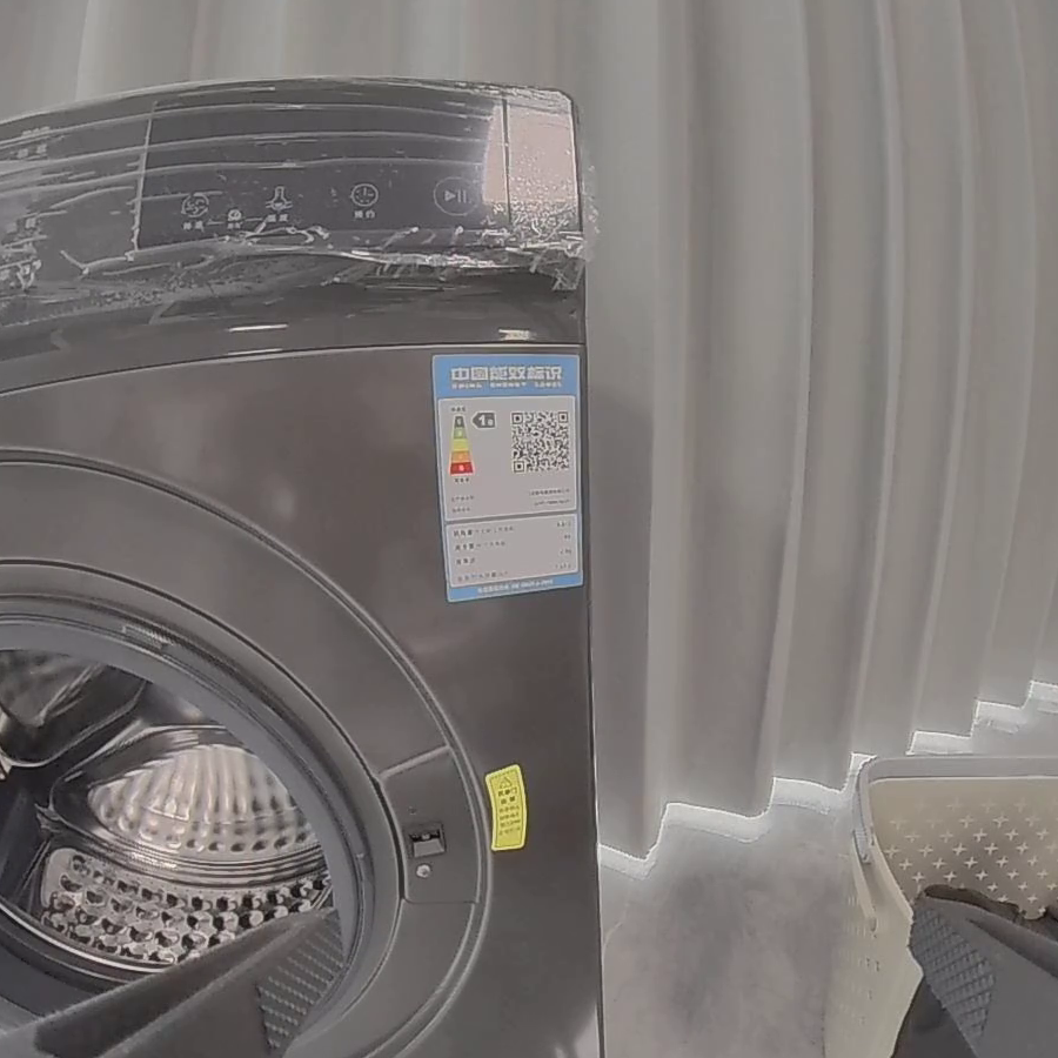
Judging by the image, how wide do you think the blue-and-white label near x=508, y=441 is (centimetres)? around 6.3 centimetres
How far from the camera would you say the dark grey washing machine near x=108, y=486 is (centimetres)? around 20.5 centimetres
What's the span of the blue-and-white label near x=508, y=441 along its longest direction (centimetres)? around 10.9 centimetres
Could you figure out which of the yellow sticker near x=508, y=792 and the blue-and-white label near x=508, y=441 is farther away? the yellow sticker
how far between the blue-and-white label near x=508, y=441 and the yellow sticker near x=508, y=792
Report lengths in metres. around 0.181 metres
